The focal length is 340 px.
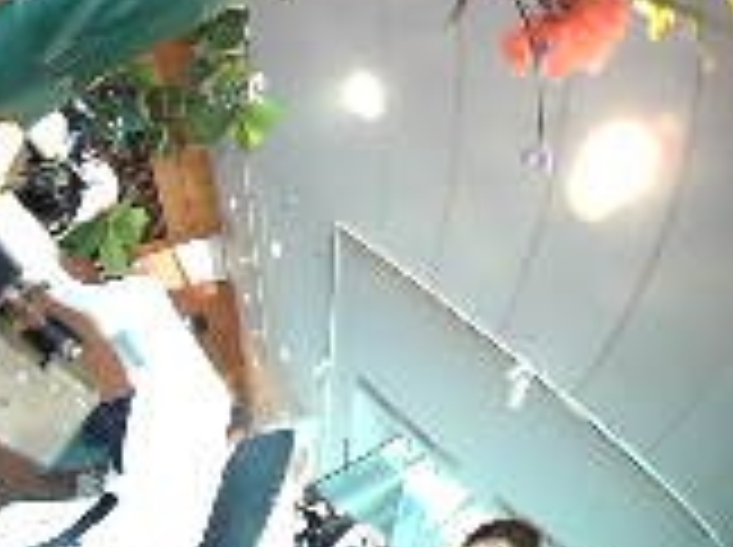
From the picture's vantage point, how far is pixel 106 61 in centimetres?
6.5

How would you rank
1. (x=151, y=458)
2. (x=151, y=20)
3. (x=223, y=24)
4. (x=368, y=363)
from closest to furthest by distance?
(x=151, y=20) → (x=151, y=458) → (x=223, y=24) → (x=368, y=363)

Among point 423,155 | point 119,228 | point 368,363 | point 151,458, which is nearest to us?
point 151,458

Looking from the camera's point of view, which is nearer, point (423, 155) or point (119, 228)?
point (119, 228)

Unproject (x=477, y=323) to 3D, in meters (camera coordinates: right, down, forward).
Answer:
(0.742, 0.340, 2.389)

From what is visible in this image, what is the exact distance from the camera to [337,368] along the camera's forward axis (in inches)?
162.90

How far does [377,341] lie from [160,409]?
3.147 m

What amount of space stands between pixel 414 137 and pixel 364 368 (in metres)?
2.383

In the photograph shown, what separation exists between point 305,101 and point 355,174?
872 mm

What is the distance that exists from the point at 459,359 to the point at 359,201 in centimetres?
144.4

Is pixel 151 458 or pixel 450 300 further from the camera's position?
pixel 450 300

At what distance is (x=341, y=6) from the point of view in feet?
6.908

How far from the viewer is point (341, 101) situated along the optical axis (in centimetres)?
255.0

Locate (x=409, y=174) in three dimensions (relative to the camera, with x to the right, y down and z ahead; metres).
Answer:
(0.317, -0.662, 2.376)

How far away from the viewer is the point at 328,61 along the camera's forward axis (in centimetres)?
245.8

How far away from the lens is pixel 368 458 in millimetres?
3814

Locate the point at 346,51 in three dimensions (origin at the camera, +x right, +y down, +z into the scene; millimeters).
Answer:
(-50, -1638, 2283)

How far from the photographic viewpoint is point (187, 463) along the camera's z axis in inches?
10.09

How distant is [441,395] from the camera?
2.900m

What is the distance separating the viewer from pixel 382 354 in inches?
132.85

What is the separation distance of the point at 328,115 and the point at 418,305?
1.713 meters

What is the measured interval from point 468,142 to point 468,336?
128.4cm

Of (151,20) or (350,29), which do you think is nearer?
(151,20)
